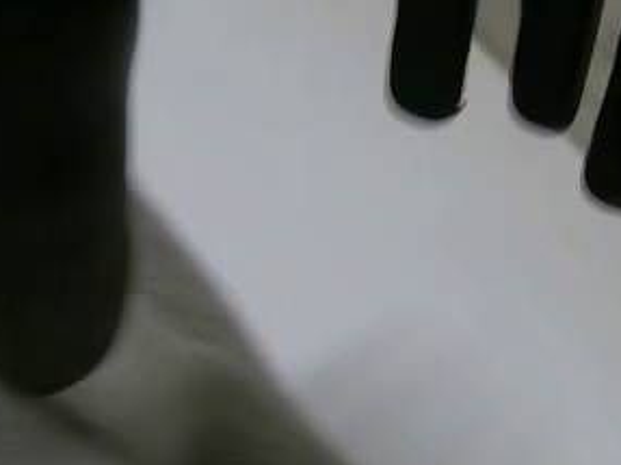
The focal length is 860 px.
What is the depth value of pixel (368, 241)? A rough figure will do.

Approximately 0.41 m

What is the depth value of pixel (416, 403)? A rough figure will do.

Approximately 0.35 m

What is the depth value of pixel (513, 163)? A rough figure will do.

Approximately 0.56 m

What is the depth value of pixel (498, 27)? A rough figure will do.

Approximately 0.67 m

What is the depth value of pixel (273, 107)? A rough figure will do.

Approximately 0.45 m

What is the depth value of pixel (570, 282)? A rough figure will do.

Approximately 0.49 m

